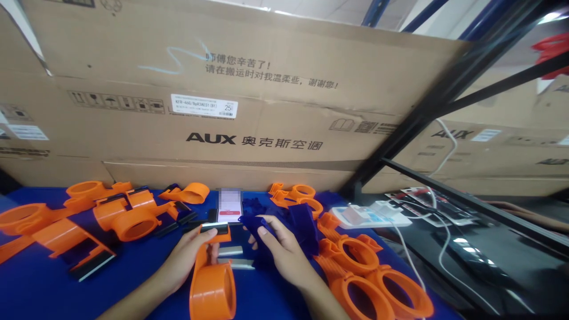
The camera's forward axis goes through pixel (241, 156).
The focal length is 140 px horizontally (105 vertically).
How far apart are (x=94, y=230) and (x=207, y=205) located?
32.5 centimetres

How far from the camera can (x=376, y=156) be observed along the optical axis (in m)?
0.450

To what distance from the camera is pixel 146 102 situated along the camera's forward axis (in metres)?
0.309

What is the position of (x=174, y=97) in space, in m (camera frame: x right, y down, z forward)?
(-0.144, -0.169, 0.306)

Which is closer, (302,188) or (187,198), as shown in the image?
(187,198)

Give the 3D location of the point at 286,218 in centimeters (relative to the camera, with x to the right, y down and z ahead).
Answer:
(13.4, 23.8, 41.7)

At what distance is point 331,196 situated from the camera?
57.5cm

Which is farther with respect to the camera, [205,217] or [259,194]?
[259,194]

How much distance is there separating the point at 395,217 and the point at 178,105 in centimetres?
75.5

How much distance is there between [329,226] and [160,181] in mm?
559

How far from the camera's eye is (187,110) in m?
0.326

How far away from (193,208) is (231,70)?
19.14 inches

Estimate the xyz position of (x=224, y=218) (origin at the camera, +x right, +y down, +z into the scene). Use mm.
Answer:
(-47, 233, 405)

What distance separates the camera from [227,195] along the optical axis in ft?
1.629

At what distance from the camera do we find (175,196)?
0.444 meters

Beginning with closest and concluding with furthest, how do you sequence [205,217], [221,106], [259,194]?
[221,106], [205,217], [259,194]

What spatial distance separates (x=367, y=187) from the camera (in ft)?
1.897

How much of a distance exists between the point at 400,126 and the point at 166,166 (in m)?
0.696

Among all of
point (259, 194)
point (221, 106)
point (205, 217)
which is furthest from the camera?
point (259, 194)

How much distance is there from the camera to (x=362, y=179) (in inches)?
19.96

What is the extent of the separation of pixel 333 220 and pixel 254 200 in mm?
230

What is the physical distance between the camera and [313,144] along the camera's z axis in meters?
0.420
